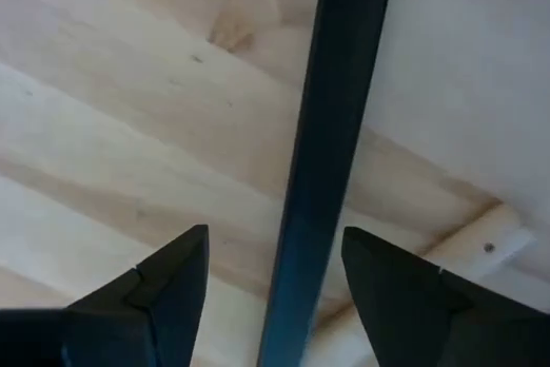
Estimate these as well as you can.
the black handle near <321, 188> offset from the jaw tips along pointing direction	3.1 cm
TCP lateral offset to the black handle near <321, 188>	2.0 cm right
